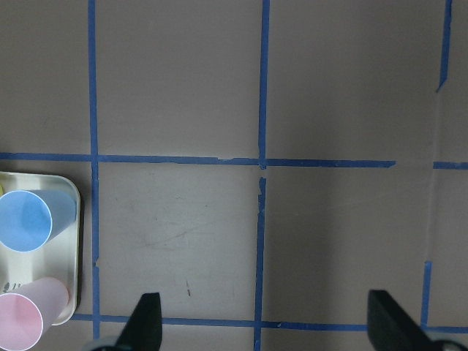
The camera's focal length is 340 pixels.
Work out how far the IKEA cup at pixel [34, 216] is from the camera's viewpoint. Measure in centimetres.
47.0 centimeters

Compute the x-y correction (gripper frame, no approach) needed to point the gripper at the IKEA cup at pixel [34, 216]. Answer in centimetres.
29.4 centimeters to the left / 3.2 centimeters down

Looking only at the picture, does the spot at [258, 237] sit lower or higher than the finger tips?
higher

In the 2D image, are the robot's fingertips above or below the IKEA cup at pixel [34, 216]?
below

